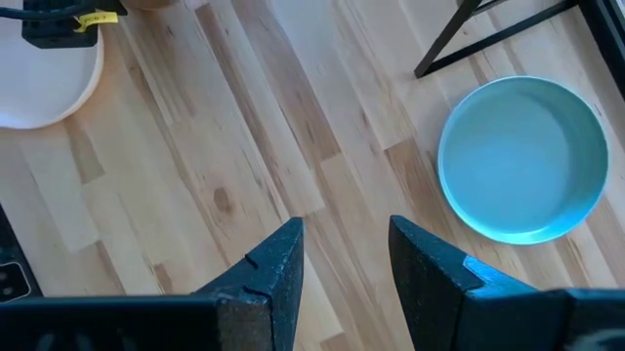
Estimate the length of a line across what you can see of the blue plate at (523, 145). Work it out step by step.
True size ≈ 18.9 cm
Edges: (522, 77), (522, 244)
Size in the image = 244 − 77 = 167 px
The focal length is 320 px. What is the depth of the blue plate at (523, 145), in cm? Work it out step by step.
Depth = focal length × true size / size in the image = 320 × 18.9 / 167 = 36.2 cm
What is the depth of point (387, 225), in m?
0.373
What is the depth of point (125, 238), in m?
0.380
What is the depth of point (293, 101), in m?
0.375
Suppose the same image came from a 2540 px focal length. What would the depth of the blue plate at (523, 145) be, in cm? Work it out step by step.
Depth = focal length × true size / size in the image = 2540 × 18.9 / 167 = 287.5 cm
